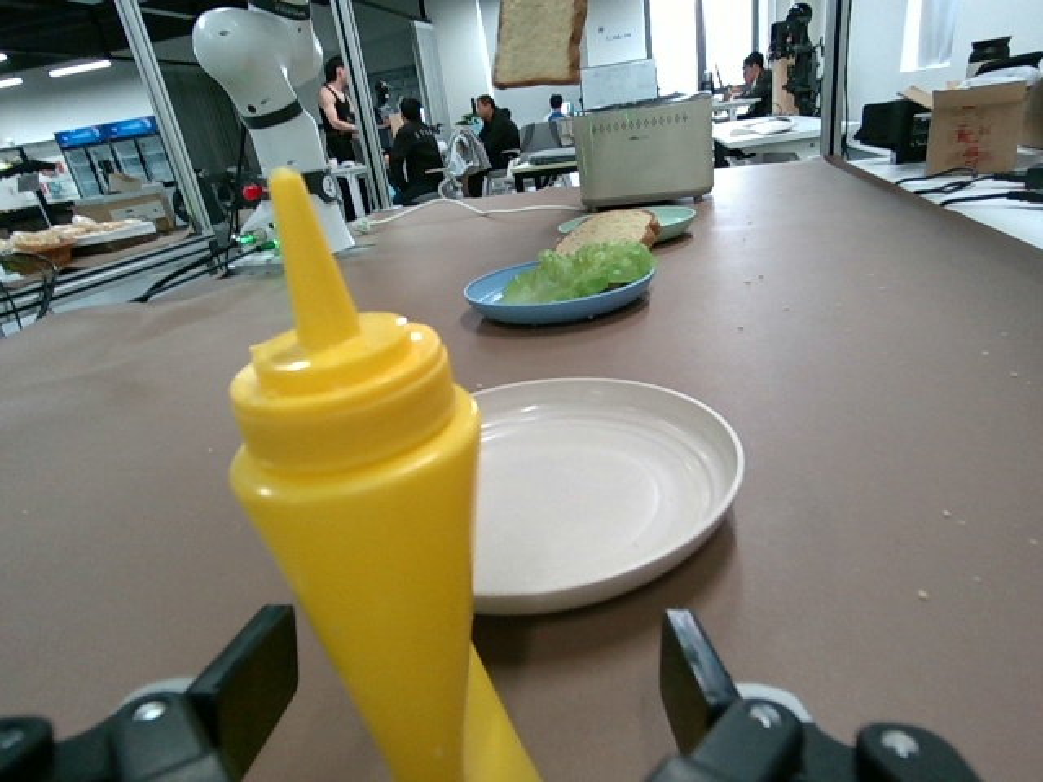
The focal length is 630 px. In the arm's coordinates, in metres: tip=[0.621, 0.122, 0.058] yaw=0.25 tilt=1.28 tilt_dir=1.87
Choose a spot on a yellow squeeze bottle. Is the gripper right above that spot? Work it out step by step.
Yellow squeeze bottle: pixel (356, 460)
Spot straight below the gripper: (521, 779)
Offset right in the image ≈ -0.006 m
Offset up in the image ≈ -0.039 m, after correcting for the viewing angle (in raw pixels, the point is above the landing spot)
Image right, in the arm's axes = (cos(yaw), sin(yaw)) = (cos(0.25), sin(0.25)) = (0.969, 0.247)
Image up, in the arm's axes = (-sin(yaw), cos(yaw)) = (-0.247, 0.969)
Move = offset right * image right + offset up * image up = -0.006 * (0.969, 0.247) + (-0.039) * (-0.247, 0.969) = (0.004, -0.039) m
New position = tip + move = (0.621, 0.122) + (0.004, -0.039) = (0.625, 0.083) m
Distance to move = sqrt(0.004^2 + (-0.039)^2) = 0.039 m
Lined up (within 0.02 m)? 0.039 >= 0.02, so no
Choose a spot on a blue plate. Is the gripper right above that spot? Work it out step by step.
Blue plate: pixel (566, 313)
Spot straight below the gripper: (521, 779)
Offset right in the image ≈ 0.044 m
Offset up in the image ≈ 0.424 m
Image right, in the arm's axes = (cos(yaw), sin(yaw)) = (cos(0.25), sin(0.25)) = (0.969, 0.247)
Image up, in the arm's axes = (-sin(yaw), cos(yaw)) = (-0.247, 0.969)
Move = offset right * image right + offset up * image up = 0.044 * (0.969, 0.247) + 0.424 * (-0.247, 0.969) = (-0.062, 0.422) m
New position = tip + move = (0.621, 0.122) + (-0.062, 0.422) = (0.559, 0.544) m
Distance to move = sqrt((-0.062)^2 + 0.422^2) = 0.427 m
Lined up (within 0.02 m)? 0.427 >= 0.02, so no
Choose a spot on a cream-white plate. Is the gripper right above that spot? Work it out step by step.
Cream-white plate: pixel (610, 476)
Spot straight below the gripper: (521, 779)
Offset right in the image ≈ 0.048 m
Offset up in the image ≈ 0.156 m
Image right, in the arm's axes = (cos(yaw), sin(yaw)) = (cos(0.25), sin(0.25)) = (0.969, 0.247)
Image up, in the arm's axes = (-sin(yaw), cos(yaw)) = (-0.247, 0.969)
Move = offset right * image right + offset up * image up = 0.048 * (0.969, 0.247) + 0.156 * (-0.247, 0.969) = (0.008, 0.163) m
New position = tip + move = (0.621, 0.122) + (0.008, 0.163) = (0.629, 0.285) m
Distance to move = sqrt(0.008^2 + 0.163^2) = 0.163 m
Lined up (within 0.02 m)? 0.163 >= 0.02, so no
